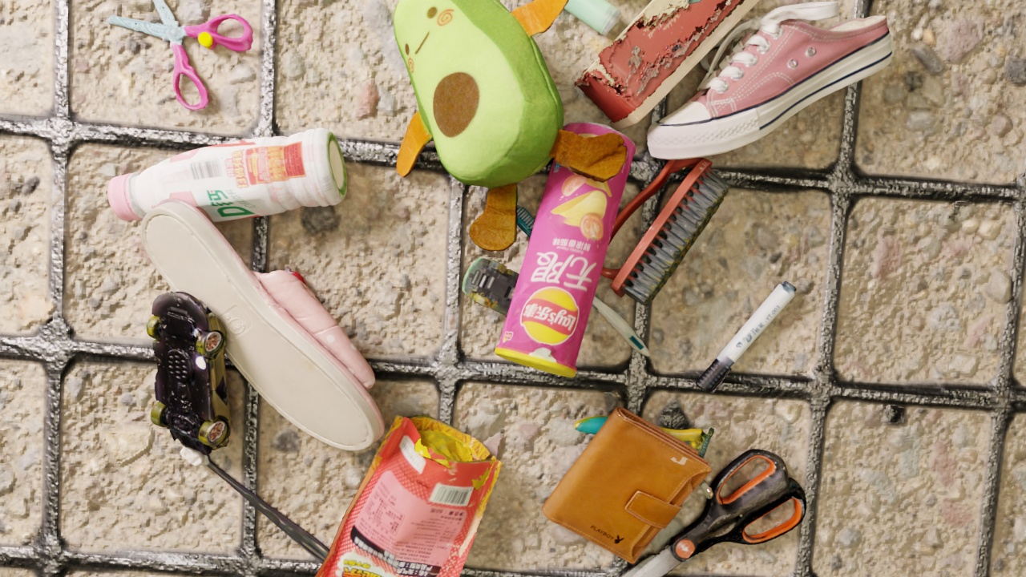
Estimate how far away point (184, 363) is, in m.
0.625
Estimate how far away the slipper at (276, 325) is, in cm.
64.3
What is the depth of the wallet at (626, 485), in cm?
68.8
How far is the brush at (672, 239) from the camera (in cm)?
66.6
